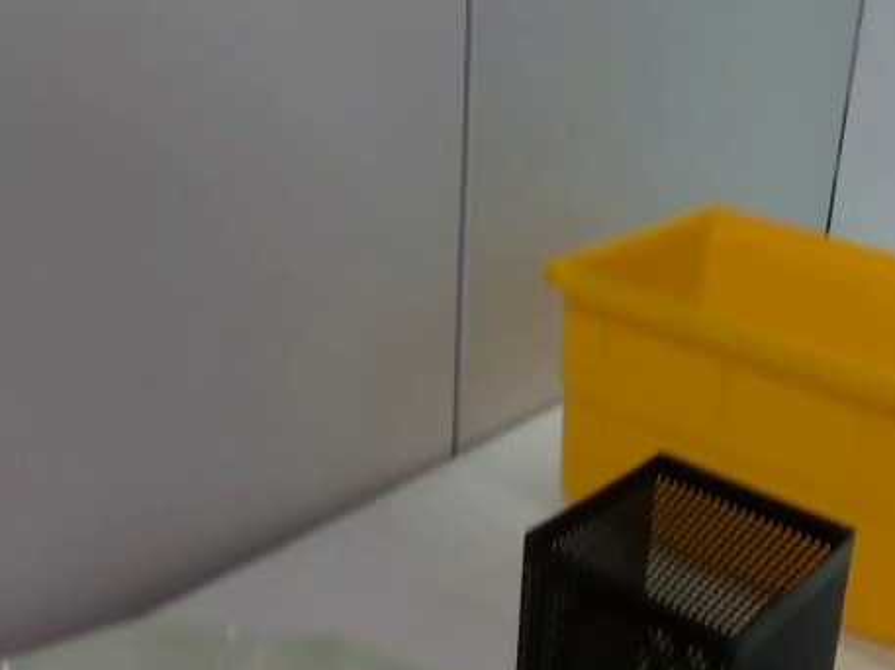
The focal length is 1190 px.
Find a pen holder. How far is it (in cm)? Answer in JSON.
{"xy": [711, 641], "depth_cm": 30.6}
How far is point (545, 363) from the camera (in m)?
0.657
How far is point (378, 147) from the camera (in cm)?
51.4
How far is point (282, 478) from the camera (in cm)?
52.1
